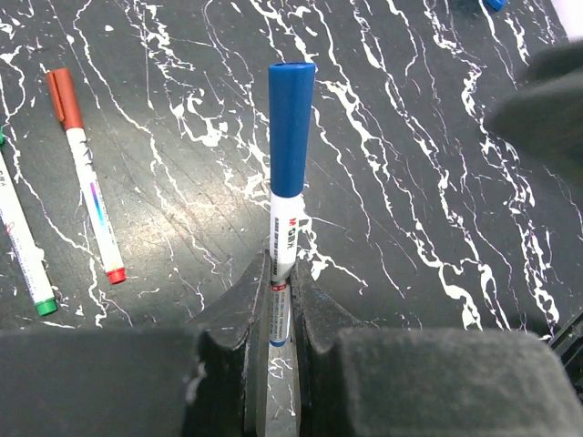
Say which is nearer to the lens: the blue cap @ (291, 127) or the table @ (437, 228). The blue cap.
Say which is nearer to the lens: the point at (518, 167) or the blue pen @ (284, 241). The blue pen @ (284, 241).
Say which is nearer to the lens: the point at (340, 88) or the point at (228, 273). The point at (228, 273).
